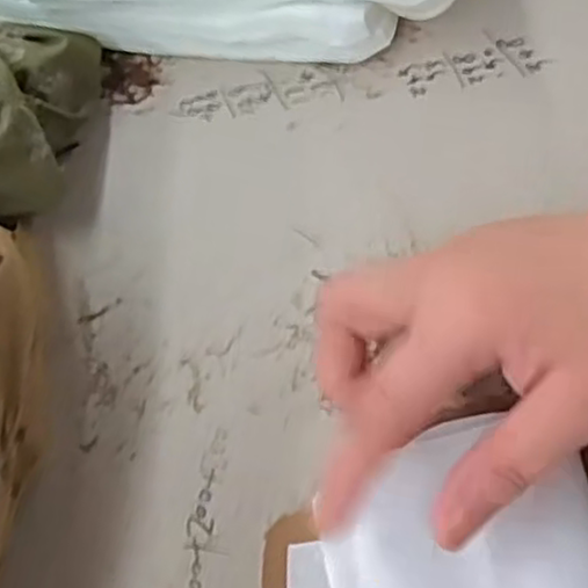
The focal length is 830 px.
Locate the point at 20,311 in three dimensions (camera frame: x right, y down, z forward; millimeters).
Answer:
(-101, 5, 323)

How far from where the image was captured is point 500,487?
9.61 inches

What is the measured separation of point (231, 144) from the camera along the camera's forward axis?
1.234 ft

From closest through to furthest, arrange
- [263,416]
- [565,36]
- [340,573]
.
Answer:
1. [340,573]
2. [263,416]
3. [565,36]

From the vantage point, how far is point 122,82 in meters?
0.402

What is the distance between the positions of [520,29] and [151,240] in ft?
0.646

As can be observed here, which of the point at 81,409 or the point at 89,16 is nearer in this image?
the point at 81,409

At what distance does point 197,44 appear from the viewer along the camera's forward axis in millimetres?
394

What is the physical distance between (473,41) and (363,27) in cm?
5.5

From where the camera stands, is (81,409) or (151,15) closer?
(81,409)

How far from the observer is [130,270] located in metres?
0.353

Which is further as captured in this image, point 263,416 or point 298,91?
point 298,91

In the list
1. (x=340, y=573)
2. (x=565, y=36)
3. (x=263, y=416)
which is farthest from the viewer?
(x=565, y=36)

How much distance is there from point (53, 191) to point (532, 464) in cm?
22.4

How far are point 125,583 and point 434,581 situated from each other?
10.5cm

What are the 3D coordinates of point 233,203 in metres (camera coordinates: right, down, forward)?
(-0.026, -0.040, 0.363)

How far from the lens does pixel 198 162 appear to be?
37.4 centimetres

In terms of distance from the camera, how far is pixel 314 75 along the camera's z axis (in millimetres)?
382

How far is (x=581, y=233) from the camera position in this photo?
0.252 meters

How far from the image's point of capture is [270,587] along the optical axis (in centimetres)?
29.0

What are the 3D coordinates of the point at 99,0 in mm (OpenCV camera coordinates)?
(-90, -136, 380)

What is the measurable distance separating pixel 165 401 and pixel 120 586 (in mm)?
64

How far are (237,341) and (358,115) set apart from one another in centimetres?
11.8
